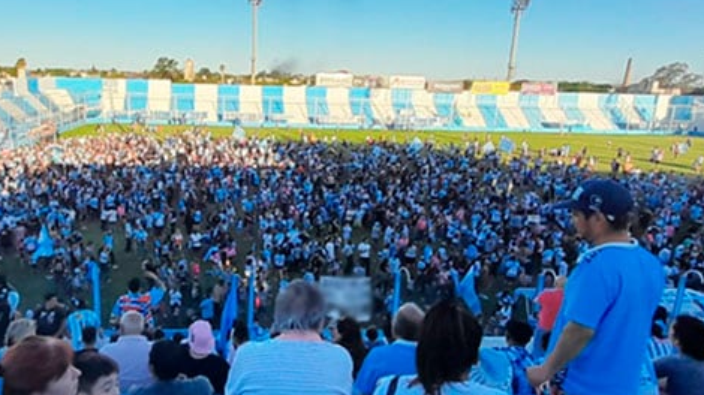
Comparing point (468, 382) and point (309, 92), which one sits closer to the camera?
point (468, 382)

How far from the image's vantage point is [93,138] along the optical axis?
31.3 metres

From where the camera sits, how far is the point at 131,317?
404cm

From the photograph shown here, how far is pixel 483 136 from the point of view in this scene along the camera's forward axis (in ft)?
167

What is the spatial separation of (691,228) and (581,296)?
19382 millimetres

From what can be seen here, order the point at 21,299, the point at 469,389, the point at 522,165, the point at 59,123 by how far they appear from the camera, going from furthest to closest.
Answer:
the point at 59,123 → the point at 522,165 → the point at 21,299 → the point at 469,389

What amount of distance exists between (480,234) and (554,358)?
13.3 metres

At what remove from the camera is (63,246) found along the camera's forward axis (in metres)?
11.7

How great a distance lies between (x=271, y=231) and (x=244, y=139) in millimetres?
19418

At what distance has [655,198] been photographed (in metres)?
22.3

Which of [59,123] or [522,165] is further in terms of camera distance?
[59,123]

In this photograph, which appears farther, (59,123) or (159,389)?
(59,123)

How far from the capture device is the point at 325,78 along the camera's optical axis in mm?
74406

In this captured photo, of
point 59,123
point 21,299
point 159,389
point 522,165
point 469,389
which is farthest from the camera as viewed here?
point 59,123

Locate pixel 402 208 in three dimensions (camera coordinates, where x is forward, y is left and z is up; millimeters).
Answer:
(17791, -1451, -368)

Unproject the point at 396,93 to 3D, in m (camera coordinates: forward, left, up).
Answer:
(59.59, -4.15, 10.56)

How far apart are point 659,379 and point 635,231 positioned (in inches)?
62.1

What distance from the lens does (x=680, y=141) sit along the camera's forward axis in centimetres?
5231

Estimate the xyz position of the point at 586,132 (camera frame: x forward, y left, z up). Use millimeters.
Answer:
(58610, -21842, 6065)

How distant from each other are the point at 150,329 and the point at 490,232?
427 inches

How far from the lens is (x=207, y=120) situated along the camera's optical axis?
168ft

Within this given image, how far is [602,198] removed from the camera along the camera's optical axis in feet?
7.93

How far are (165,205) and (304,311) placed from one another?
15.4 meters
